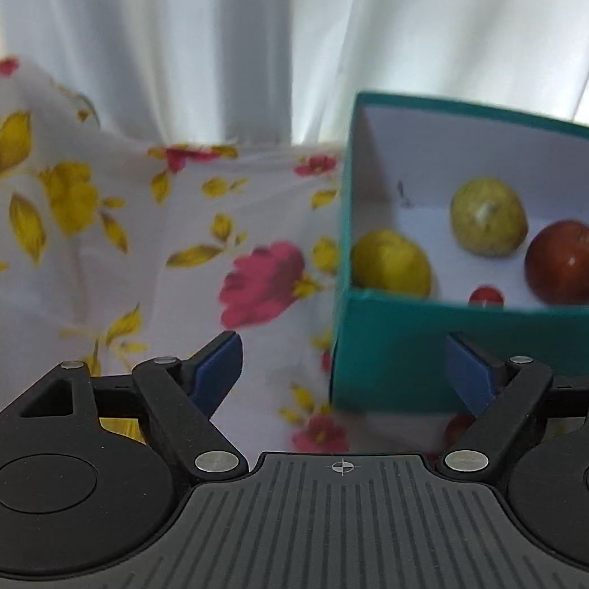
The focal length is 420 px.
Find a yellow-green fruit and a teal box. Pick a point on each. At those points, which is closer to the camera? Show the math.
Yellow-green fruit: at (489, 223), depth ≈ 31.4 cm
Teal box: at (413, 149), depth ≈ 35.2 cm
Compare the depths: 31.4 < 35.2
Answer: yellow-green fruit
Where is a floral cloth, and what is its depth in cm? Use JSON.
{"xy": [45, 239], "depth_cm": 23.6}
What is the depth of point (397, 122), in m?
0.34
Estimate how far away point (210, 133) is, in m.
0.45
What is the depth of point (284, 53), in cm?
37.6
